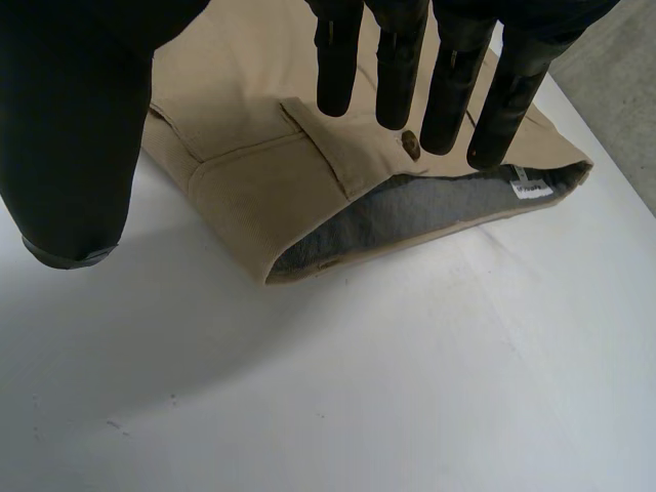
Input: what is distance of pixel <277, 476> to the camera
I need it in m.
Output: That's 0.125 metres.
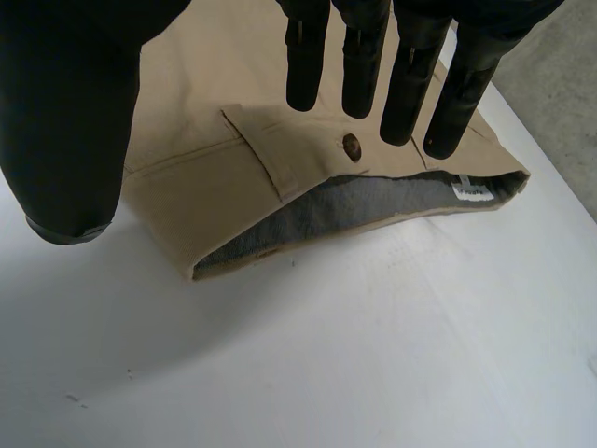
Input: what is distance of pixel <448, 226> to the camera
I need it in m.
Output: That's 0.294 metres.
